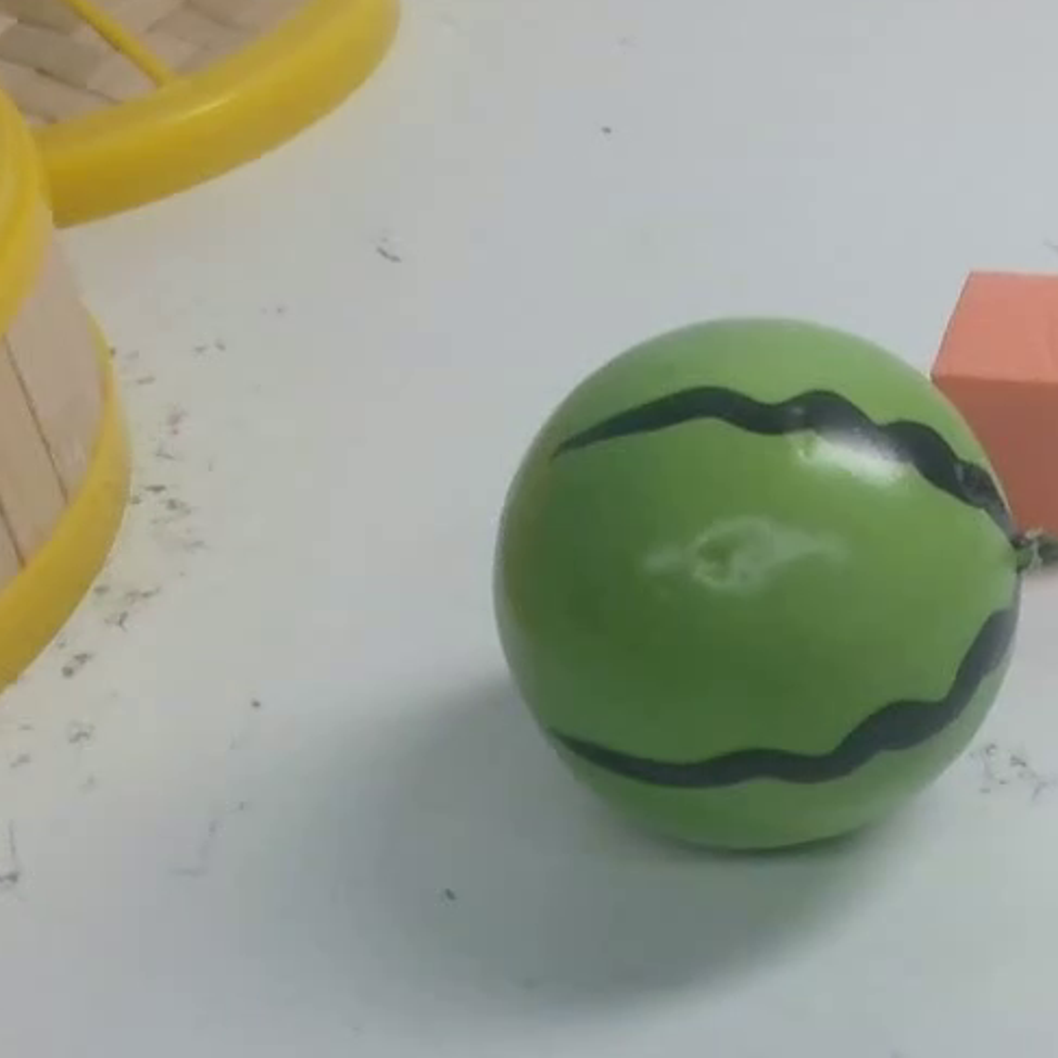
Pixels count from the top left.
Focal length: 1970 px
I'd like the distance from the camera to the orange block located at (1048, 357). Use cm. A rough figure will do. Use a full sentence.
The orange block located at (1048, 357) is at a depth of 32 cm.
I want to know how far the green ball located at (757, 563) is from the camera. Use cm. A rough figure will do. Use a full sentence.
The depth of the green ball located at (757, 563) is 25 cm.
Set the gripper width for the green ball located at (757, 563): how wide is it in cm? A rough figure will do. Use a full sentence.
For the green ball located at (757, 563), the width is 7 cm.
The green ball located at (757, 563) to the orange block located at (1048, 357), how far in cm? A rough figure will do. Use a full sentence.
The distance of the green ball located at (757, 563) from the orange block located at (1048, 357) is about 10 cm.
